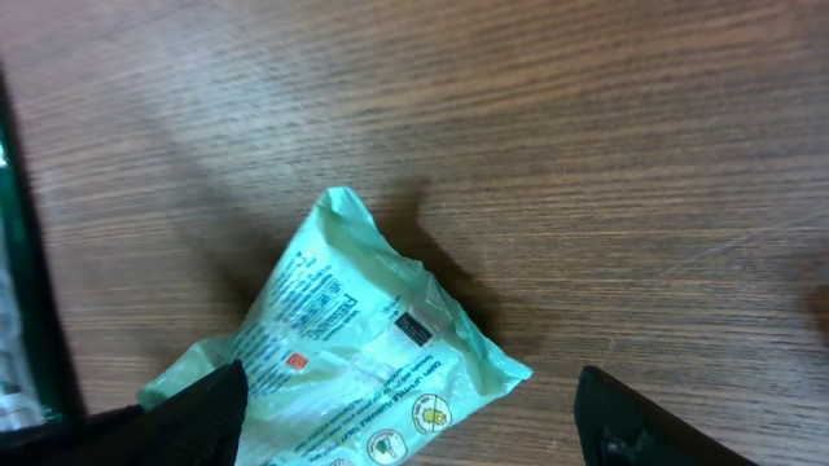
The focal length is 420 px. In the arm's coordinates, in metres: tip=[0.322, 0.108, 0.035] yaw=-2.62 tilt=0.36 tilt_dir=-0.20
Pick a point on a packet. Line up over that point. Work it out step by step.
Packet: pixel (376, 366)
Where the gripper would land: (434, 339)
Error right in the image ≈ -0.017 m
Error up in the image ≈ -0.010 m
Image right, in the arm's axes = (cos(yaw), sin(yaw)) = (cos(-2.62), sin(-2.62)) = (-0.867, -0.498)
Image up, in the arm's axes = (-sin(yaw), cos(yaw)) = (0.498, -0.867)
Move = error right × image right + error up × image up = -0.017 × (-0.867, -0.498) + (-0.010) × (0.498, -0.867) = (0.010, 0.017) m
Goal = tip + move = (0.322, 0.108) + (0.010, 0.017) = (0.332, 0.125) m
Length of the move = √(0.010² + 0.017²) = 0.01972 m
Lined up to begin with (within 0.02 m)? 0.01972 < 0.02, so yes
